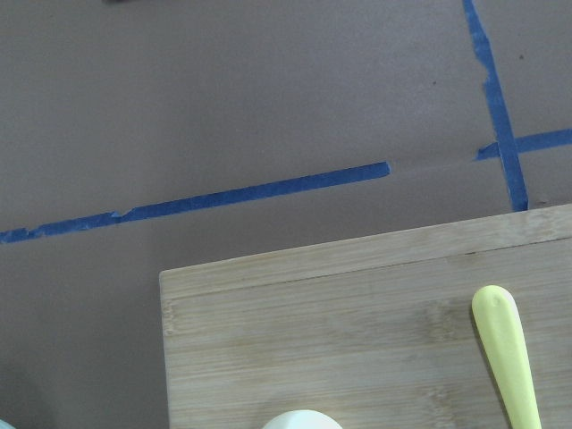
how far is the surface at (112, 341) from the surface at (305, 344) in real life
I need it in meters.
0.142 m
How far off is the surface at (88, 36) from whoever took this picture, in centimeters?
34.2 cm
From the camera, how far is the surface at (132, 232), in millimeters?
303 mm
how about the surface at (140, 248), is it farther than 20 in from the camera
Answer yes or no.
no
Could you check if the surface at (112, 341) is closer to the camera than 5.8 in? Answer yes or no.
no
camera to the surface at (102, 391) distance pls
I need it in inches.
11.3 in
